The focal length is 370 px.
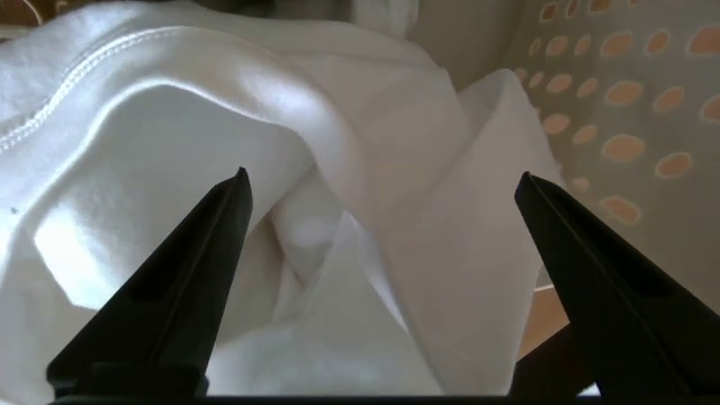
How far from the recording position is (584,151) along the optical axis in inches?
8.97

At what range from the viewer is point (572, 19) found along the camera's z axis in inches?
11.50

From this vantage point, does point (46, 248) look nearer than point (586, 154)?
Yes

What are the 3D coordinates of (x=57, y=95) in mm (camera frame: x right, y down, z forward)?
(-97, -35, 118)

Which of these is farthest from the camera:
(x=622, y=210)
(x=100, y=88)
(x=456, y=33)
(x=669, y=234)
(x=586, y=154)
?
(x=456, y=33)

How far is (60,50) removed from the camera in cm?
12.0

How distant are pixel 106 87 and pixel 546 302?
1.920ft

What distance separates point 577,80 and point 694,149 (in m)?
0.113

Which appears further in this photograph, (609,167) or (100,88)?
(609,167)

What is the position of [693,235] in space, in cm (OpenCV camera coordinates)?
(14.1, 1.4, 15.2)

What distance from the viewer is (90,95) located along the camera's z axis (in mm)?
114

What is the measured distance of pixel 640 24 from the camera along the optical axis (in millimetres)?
232

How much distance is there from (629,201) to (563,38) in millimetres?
179

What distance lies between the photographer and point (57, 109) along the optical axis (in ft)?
0.387

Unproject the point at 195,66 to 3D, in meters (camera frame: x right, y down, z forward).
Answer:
(-0.049, -0.041, 0.110)

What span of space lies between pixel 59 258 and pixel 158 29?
9.3 centimetres

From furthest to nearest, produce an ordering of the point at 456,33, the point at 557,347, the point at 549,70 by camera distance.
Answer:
the point at 557,347 > the point at 456,33 > the point at 549,70

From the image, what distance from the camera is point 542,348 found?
0.550m

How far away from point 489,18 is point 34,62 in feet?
1.296

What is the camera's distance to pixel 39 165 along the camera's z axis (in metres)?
0.121

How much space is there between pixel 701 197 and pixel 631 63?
114 millimetres

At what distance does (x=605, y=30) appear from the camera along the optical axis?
25.7 cm

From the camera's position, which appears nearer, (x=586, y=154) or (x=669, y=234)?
(x=669, y=234)
